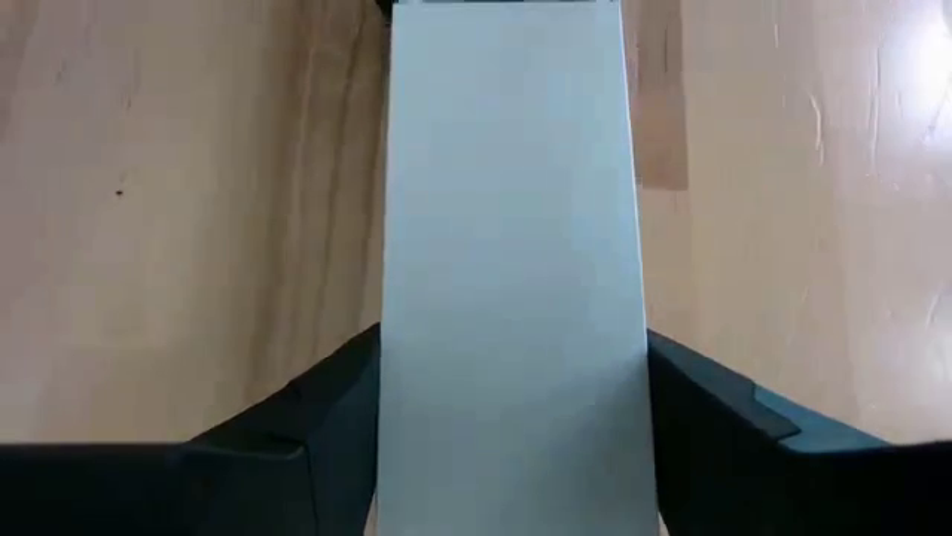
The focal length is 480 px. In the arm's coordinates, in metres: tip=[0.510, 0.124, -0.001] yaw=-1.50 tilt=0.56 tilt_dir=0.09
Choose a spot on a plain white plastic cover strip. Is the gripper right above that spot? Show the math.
Plain white plastic cover strip: at (516, 411)
Spot straight below the gripper: (521, 351)
Offset right in the picture: about -0.003 m
Offset up in the picture: about -0.011 m
Picture right, in the arm's axes = (cos(yaw), sin(yaw)) = (cos(-1.50), sin(-1.50)) = (0.071, -0.997)
Picture up, in the arm's axes = (-sin(yaw), cos(yaw)) = (0.997, 0.071)
Move = offset right * picture right + offset up * picture up = -0.003 * (0.071, -0.997) + (-0.011) * (0.997, 0.071) = (-0.011, 0.002) m
Target = tip + move = (0.510, 0.124) + (-0.011, 0.002) = (0.499, 0.126) m
Length of the move = sqrt((-0.011)^2 + 0.002^2) = 0.011 m
Lined up (within 0.02 m)? 0.011 < 0.02, so yes
